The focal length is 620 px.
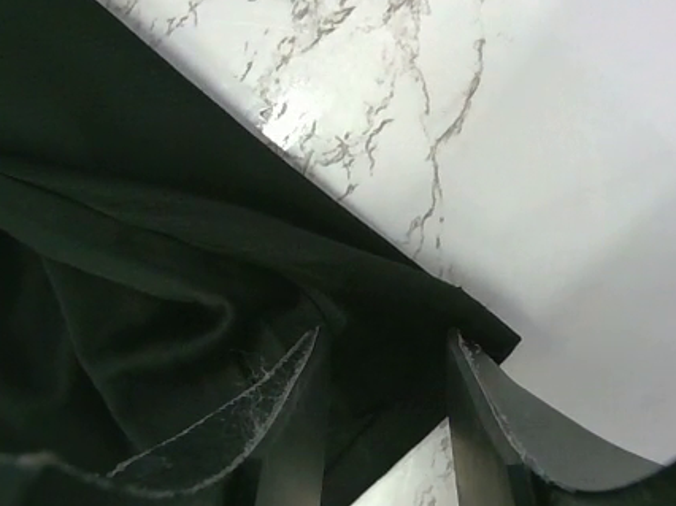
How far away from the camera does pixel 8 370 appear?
17.8 cm

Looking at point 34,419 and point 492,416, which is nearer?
point 492,416

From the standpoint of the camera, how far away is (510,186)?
145mm

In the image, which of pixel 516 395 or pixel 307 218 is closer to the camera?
pixel 516 395

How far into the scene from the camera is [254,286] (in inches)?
6.08

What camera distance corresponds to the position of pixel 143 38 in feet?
0.554

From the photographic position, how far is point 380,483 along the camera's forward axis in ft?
0.541

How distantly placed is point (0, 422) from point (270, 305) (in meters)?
0.085

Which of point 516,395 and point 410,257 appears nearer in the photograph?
point 516,395

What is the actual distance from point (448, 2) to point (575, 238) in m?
0.063

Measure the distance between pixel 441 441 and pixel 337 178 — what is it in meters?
0.073

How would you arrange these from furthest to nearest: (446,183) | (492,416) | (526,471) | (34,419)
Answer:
1. (34,419)
2. (446,183)
3. (492,416)
4. (526,471)

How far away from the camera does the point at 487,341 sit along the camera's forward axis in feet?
0.486

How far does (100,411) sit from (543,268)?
12.5cm

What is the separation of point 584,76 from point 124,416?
144 mm

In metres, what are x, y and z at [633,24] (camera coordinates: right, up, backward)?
(0.066, 0.051, -0.133)

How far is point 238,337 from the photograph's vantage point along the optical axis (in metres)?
0.160

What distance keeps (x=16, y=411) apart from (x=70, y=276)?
1.67 inches

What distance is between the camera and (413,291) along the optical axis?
14.6 centimetres

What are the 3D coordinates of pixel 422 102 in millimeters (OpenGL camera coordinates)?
(21, 36, -149)

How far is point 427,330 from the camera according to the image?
0.151 m

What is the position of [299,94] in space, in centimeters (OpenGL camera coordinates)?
(-0.9, 4.0, -15.8)

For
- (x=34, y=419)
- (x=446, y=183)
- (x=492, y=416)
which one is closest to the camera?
(x=492, y=416)
